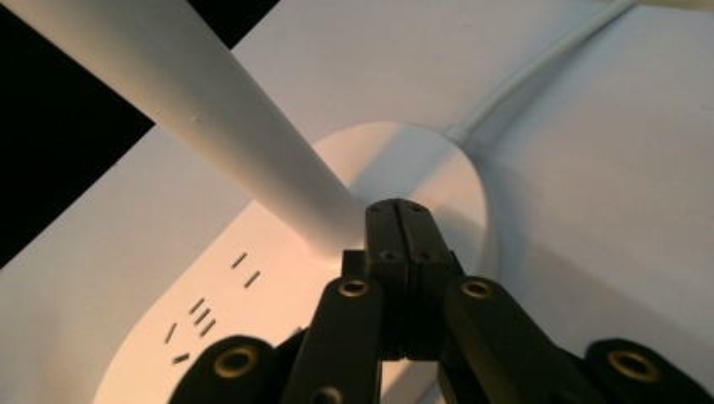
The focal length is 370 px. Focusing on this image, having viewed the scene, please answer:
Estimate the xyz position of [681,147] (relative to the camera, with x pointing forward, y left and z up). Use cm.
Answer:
(12.6, -11.3, 1.9)

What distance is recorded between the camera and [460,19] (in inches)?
8.56

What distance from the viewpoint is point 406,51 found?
22.4cm

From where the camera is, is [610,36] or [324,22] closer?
[610,36]

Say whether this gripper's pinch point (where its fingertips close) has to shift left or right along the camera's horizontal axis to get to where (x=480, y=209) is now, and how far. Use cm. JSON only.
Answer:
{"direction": "right", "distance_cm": 3.0}

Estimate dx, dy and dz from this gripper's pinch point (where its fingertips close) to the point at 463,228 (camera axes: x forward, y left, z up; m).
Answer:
(0.001, -0.024, -0.002)

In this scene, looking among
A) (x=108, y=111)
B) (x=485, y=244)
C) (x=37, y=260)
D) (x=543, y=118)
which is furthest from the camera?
(x=108, y=111)

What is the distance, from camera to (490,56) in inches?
7.50

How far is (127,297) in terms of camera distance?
220mm

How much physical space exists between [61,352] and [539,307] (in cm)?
26.5

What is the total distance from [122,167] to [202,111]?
29.7 centimetres

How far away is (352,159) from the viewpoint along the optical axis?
0.149 metres

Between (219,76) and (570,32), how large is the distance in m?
0.165

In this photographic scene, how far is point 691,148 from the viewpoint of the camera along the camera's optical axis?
125mm

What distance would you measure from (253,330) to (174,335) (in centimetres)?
4.0

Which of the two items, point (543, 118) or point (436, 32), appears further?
point (436, 32)

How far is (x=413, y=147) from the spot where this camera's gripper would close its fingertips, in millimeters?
41

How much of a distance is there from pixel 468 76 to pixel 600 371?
0.545 feet

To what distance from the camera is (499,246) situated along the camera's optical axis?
0.129 meters

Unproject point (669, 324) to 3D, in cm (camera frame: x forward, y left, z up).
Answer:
(10.3, -8.9, -3.5)

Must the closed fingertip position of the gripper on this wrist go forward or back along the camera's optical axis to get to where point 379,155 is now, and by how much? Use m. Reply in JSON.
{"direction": "forward", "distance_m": 0.032}

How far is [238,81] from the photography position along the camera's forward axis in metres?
0.078

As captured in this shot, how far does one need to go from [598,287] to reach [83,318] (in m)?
0.276

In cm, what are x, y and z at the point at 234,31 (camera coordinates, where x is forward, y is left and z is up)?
(36.3, 12.1, 17.0)

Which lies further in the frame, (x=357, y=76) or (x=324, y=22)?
(x=324, y=22)

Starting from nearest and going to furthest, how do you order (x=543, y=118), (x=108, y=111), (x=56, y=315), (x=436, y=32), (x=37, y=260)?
1. (x=543, y=118)
2. (x=436, y=32)
3. (x=56, y=315)
4. (x=37, y=260)
5. (x=108, y=111)

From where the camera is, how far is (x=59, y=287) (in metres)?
0.260
